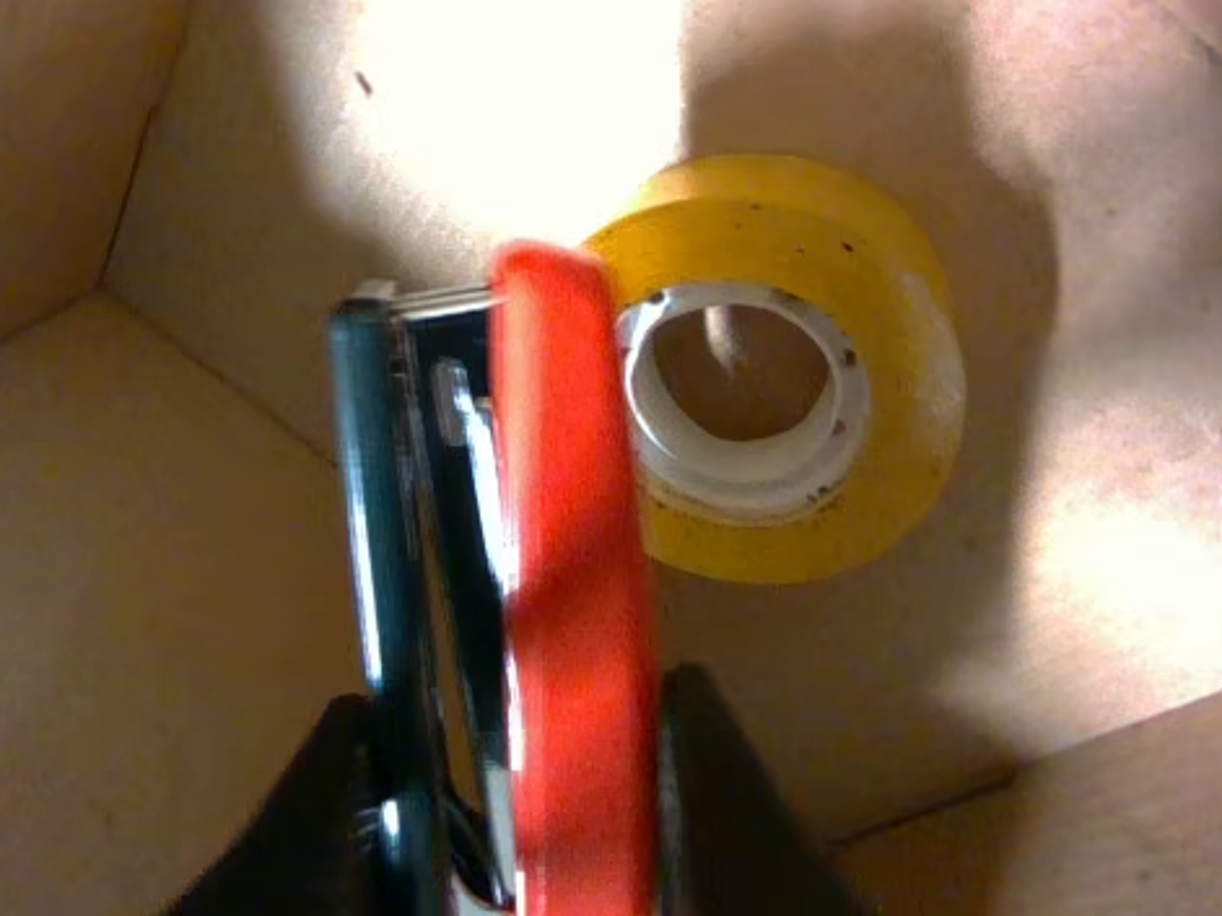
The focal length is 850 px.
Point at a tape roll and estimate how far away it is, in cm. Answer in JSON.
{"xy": [753, 229], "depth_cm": 9.5}
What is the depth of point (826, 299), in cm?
9.5
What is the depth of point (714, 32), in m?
0.099
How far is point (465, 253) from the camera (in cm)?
12.7
